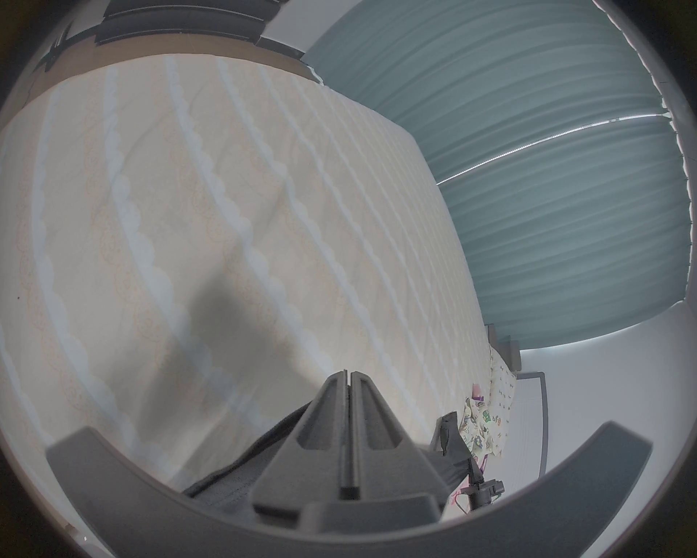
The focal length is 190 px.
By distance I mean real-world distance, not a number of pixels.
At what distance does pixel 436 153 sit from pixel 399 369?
141.8 cm

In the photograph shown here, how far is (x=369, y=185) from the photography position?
0.327m

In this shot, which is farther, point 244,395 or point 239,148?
point 239,148

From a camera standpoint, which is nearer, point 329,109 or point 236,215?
point 236,215

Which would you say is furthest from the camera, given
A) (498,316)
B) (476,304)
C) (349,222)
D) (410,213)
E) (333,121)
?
(498,316)

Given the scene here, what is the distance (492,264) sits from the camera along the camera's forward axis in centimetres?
124.0

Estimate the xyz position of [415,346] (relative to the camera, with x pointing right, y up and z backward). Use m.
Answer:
(0.121, -0.120, -0.318)

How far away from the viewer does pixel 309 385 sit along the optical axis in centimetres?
15.9

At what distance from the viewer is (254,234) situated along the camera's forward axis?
153mm

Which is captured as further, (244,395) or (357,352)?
(357,352)

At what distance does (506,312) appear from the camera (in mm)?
1349

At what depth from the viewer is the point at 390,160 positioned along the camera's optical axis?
1.506 feet

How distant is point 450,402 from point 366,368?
0.392m

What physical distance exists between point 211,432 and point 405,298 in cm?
31.3

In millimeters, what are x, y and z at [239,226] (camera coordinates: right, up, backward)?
(-93, 44, -144)

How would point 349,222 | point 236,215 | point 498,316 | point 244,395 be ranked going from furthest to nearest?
point 498,316 → point 349,222 → point 236,215 → point 244,395

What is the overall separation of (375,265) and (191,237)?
0.226 metres

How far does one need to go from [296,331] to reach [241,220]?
10.9 centimetres

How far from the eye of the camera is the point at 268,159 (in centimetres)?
17.9

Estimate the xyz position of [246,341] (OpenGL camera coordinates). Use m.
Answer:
(-0.078, -0.048, -0.130)

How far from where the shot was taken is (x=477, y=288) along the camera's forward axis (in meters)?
1.408

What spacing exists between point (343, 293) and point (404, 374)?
0.177 metres

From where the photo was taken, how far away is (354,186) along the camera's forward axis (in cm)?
29.0
